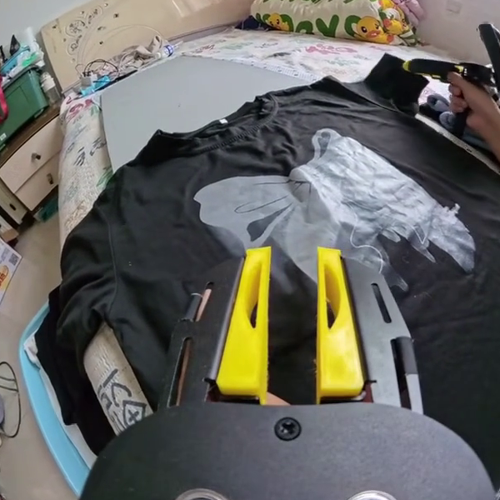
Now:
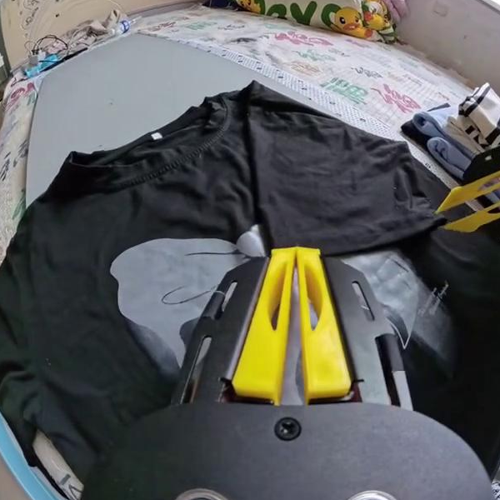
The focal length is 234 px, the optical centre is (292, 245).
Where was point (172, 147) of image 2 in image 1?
[236, 126]
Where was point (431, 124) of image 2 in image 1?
[441, 102]
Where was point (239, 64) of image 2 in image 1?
[279, 73]
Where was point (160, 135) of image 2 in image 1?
[226, 120]
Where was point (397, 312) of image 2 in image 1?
[415, 220]
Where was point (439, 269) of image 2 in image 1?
[451, 197]
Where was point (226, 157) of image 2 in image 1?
[277, 130]
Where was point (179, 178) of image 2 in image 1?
[244, 144]
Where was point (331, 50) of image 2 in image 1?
[355, 56]
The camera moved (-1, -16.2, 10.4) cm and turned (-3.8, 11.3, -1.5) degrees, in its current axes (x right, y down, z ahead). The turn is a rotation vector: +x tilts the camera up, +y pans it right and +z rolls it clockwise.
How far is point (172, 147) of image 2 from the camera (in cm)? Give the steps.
Same point in image 1: (236, 126)
Lens distortion: too large to triangulate
Depth ≈ 39.8 cm
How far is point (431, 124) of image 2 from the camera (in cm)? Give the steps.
Same point in image 1: (441, 102)
Lens distortion: too large to triangulate
Depth ≈ 54.9 cm
